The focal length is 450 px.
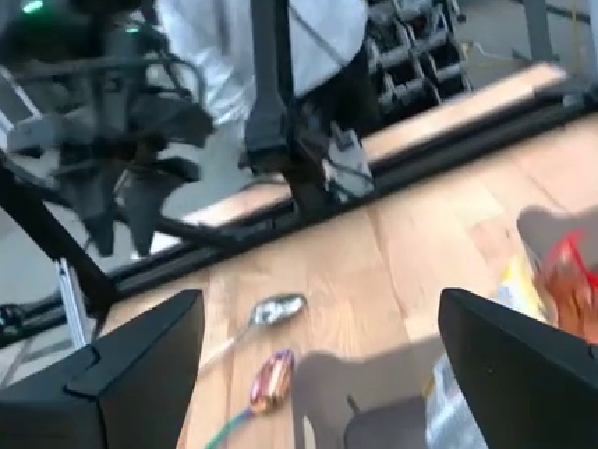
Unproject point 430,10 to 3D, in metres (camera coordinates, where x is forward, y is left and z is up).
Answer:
(1.985, -0.568, 0.931)

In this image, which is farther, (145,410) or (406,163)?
(406,163)

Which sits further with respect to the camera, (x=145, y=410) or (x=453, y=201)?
(x=453, y=201)

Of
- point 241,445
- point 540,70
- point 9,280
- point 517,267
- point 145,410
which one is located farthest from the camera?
point 9,280

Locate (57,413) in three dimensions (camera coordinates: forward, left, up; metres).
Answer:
(0.048, 0.027, -0.021)

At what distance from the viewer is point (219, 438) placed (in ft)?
1.365

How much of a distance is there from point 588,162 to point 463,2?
379.6 cm

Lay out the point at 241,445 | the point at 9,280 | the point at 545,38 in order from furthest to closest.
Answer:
the point at 9,280 → the point at 545,38 → the point at 241,445

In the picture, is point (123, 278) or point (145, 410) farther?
point (123, 278)

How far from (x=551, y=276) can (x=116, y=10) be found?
1.257 ft

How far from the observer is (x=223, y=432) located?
0.418 meters

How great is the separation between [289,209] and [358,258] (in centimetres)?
15.9

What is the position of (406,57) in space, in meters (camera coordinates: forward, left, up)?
(2.079, -0.487, 0.759)

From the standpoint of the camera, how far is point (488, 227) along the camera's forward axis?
488 millimetres

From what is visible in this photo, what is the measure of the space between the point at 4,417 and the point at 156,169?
0.386m

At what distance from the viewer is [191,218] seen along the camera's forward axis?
2.615 ft

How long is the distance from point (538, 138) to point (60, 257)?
659 mm

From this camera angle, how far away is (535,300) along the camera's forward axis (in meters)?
0.262

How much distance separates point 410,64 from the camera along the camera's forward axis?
2102 mm

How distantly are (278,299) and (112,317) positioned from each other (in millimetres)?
292

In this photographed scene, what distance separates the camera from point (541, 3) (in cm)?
222.7

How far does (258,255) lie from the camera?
2.069 feet

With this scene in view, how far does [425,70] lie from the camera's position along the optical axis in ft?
6.962
